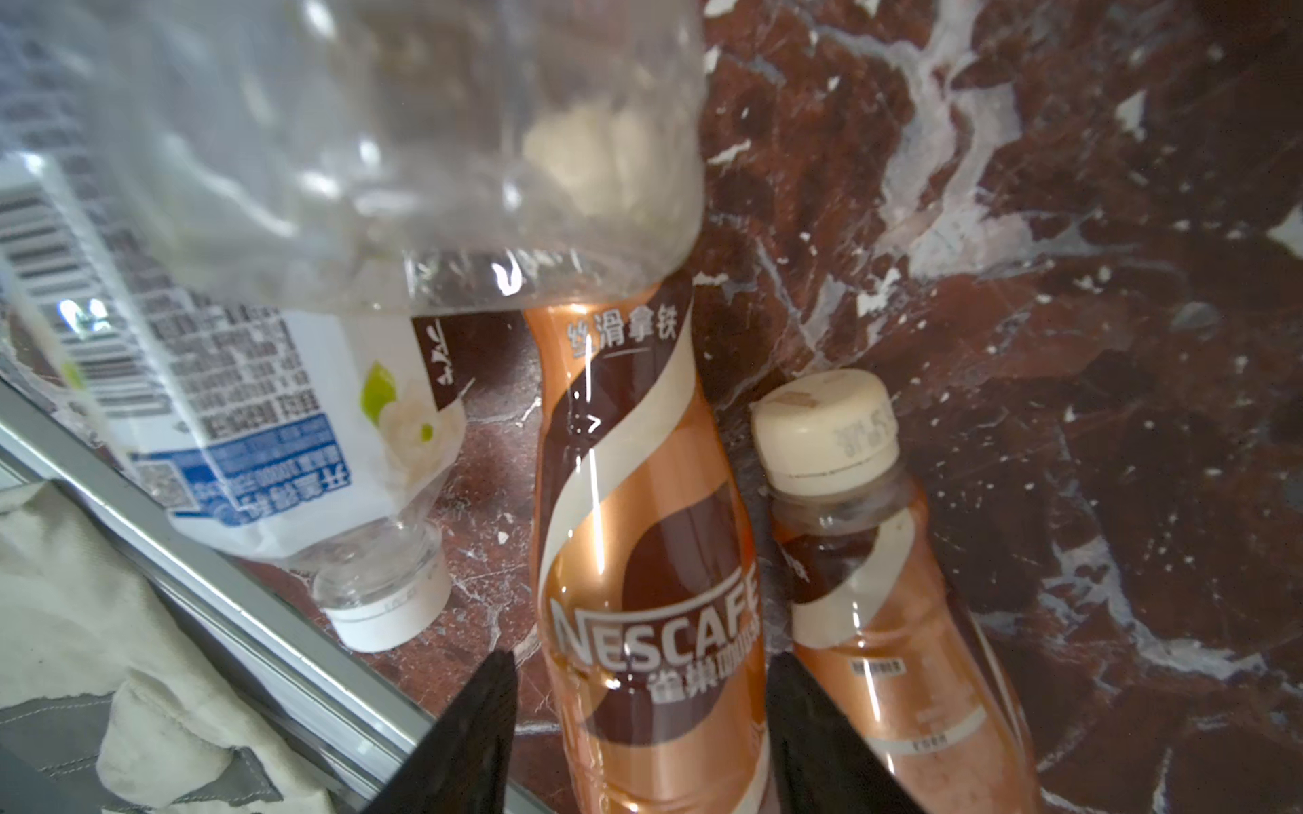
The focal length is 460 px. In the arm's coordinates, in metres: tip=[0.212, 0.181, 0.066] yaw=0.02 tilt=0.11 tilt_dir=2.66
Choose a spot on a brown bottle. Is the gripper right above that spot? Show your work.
Brown bottle: pixel (645, 552)
Going straight down, the gripper lands at: (630, 669)
Gap right in the picture ≈ 0.002 m
Gap up in the picture ≈ 0.022 m
Picture right, in the arm's axes = (cos(yaw), sin(yaw)) = (cos(0.02), sin(0.02)) = (1.000, 0.020)
Picture up, in the arm's axes = (-sin(yaw), cos(yaw)) = (-0.020, 1.000)
Move = gap right × picture right + gap up × picture up = 0.002 × (1.000, 0.020) + 0.022 × (-0.020, 1.000) = (0.002, 0.022) m
Goal = tip + move = (0.212, 0.181) + (0.002, 0.022) = (0.214, 0.203) m
Length of the move = √(0.002² + 0.022²) = 0.022 m
Lined up (within 0.02 m)? 0.022 ≥ 0.02, so no
